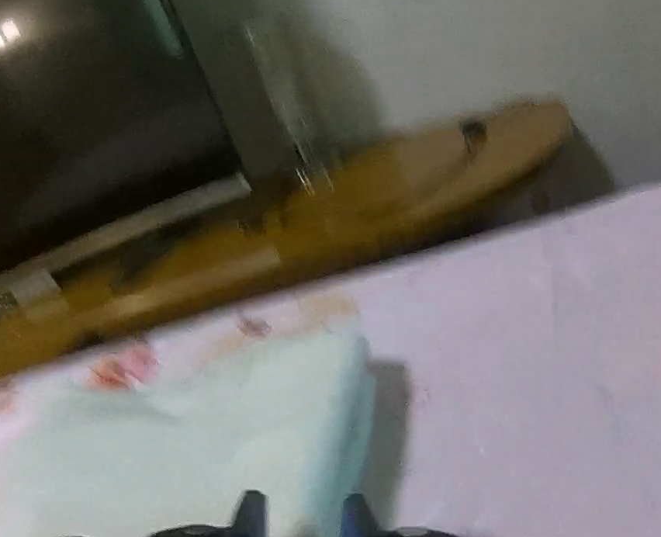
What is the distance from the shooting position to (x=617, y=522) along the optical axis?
16.1cm

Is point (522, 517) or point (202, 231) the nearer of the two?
point (522, 517)

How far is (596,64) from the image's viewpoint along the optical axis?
931 mm

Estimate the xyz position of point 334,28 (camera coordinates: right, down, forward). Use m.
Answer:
(0.010, -0.419, 0.946)

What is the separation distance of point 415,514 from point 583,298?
0.153 meters

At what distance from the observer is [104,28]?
720 mm

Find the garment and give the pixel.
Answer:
(209, 441)

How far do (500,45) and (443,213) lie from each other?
1.508ft

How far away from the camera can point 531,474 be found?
19.4 cm

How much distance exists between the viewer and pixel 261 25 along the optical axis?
837mm

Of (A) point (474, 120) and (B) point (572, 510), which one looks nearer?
(B) point (572, 510)

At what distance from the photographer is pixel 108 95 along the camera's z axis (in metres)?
0.764

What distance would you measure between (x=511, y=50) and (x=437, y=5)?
0.491 ft

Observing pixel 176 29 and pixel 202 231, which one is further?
pixel 202 231

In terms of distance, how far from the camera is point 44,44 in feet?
2.382

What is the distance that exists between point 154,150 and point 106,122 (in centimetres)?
8.3

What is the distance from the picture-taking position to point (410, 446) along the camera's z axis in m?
0.227

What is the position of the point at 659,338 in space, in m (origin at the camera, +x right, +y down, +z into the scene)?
(0.150, 0.026, 0.233)
